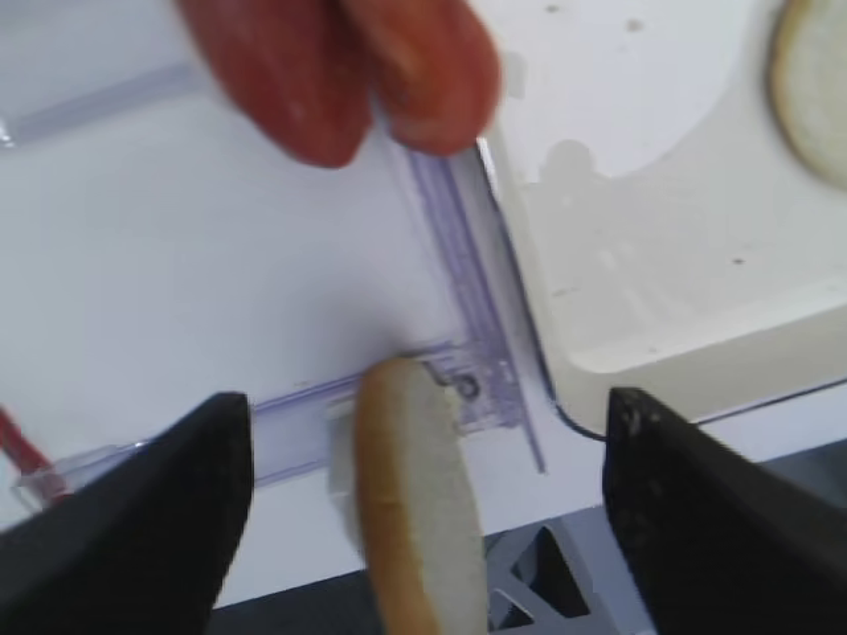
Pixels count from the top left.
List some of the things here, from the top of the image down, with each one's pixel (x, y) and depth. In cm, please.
beige round slice: [809, 69], 18.8 cm
red sausage: [297, 69], 12.0 cm
red sausage: [436, 70], 13.1 cm
white rectangular tray: [670, 241], 21.2 cm
clear plastic tray: [159, 254], 19.9 cm
red stick: [28, 459], 23.4 cm
beige round slice: [421, 531], 15.5 cm

